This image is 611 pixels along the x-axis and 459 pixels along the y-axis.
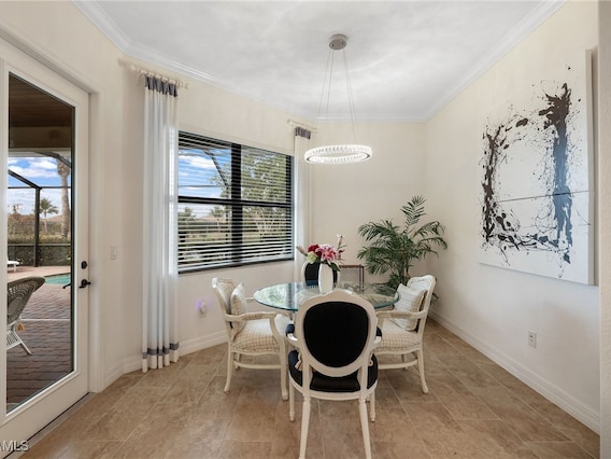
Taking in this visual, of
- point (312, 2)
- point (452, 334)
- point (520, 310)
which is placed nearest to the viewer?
point (312, 2)

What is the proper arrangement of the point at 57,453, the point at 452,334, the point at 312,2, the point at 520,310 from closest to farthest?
the point at 57,453, the point at 312,2, the point at 520,310, the point at 452,334

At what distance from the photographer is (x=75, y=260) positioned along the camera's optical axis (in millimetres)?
2285

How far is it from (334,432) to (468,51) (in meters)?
3.57

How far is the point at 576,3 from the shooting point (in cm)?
214

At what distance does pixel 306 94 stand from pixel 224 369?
3.39 metres

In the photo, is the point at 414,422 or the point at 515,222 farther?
the point at 515,222

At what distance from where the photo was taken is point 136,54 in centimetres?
281

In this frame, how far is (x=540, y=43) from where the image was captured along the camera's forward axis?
2.47m

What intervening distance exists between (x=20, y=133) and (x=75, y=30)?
94 centimetres

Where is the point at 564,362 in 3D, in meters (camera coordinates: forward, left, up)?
(2.28, -1.95, -1.00)

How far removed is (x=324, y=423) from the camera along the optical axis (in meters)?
2.07

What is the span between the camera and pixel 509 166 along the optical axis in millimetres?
2751

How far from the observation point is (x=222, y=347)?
3.39 metres

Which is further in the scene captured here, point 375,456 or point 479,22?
point 479,22

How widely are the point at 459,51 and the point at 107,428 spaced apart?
435 centimetres

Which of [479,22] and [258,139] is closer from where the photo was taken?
[479,22]

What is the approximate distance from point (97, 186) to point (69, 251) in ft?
1.82

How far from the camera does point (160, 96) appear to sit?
9.41ft

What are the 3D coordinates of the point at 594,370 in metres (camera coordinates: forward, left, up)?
(2.05, -1.96, -0.95)

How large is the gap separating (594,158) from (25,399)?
4063mm

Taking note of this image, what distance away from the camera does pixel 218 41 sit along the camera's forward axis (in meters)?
2.77

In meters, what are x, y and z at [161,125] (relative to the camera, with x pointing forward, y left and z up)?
(2.87, 1.41, 1.02)
